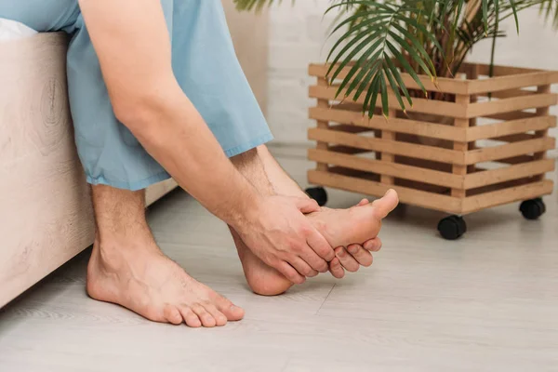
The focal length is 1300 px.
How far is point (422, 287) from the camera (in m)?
2.307
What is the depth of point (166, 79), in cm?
202.5
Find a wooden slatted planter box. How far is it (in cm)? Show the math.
Location: (442, 142)
Opposite edges: (310, 150), (553, 139)
Span in the image = sqrt((553 - 310)^2 + (150 - 139)^2) = 243 px
Real span: about 50.6 cm
Distance = focal length * real span / span in the image = 1300 * 50.6 / 243 = 270.7 cm
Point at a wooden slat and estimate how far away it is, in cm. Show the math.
Location: (406, 81)
Opposite edges: (308, 68), (466, 88)
Span in the image = sqrt((466 - 308)^2 + (88 - 68)^2) = 159 px
Real span: about 31.6 cm
Distance = focal length * real span / span in the image = 1300 * 31.6 / 159 = 258.4 cm
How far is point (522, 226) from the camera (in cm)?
271.1
